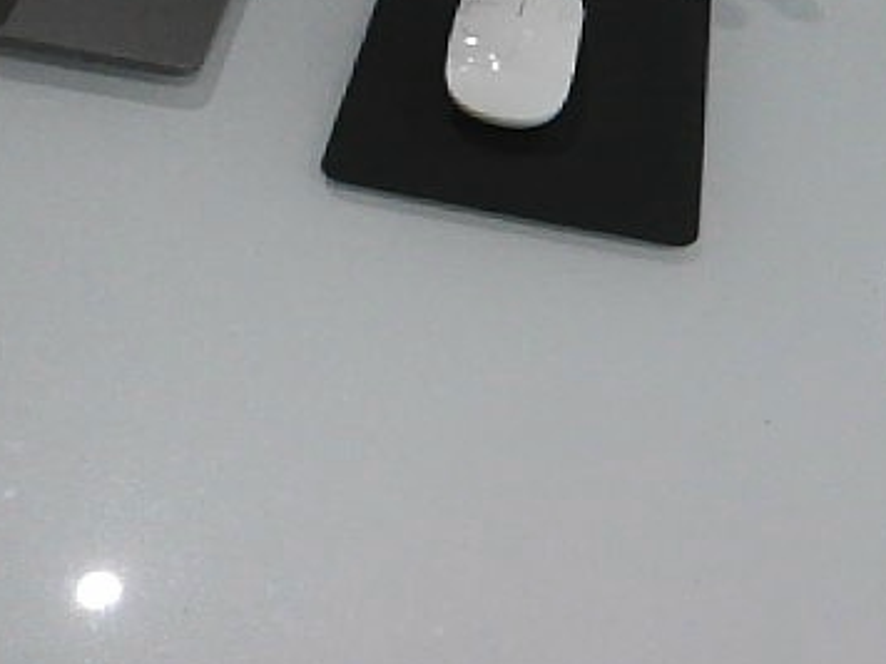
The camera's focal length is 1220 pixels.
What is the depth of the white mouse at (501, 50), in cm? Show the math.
Physical span ≈ 5.7 cm
Edges: (448, 41), (573, 64)
Span in pixels = √((573 − 448)² + (64 − 41)²) = 127 px
Depth = focal length × physical span / span in pixels = 1220 × 5.7 / 127 = 54.8 cm
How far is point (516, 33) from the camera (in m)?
0.564
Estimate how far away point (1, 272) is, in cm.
46.4
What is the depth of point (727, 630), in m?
0.416
